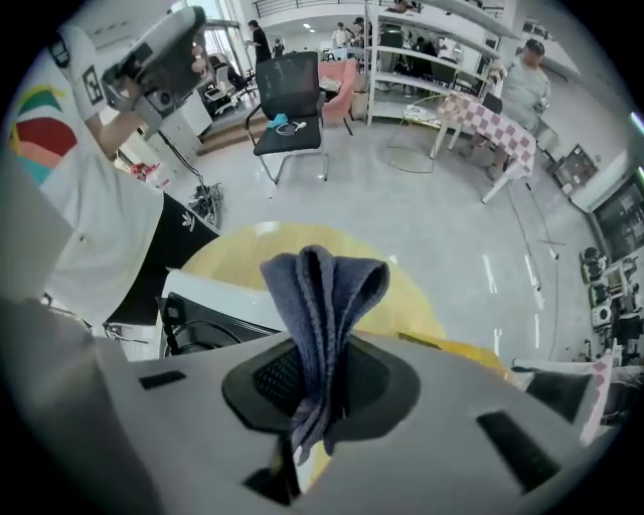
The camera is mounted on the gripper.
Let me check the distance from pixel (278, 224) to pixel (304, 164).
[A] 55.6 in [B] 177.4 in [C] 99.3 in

[A] 55.6 in

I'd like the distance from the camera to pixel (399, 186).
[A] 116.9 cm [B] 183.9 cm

[A] 116.9 cm

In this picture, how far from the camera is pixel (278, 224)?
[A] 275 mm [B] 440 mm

[A] 275 mm

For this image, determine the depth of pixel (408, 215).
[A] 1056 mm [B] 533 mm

[A] 1056 mm

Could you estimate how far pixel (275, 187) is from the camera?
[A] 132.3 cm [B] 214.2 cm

[A] 132.3 cm

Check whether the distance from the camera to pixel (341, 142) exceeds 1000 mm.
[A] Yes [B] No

[A] Yes

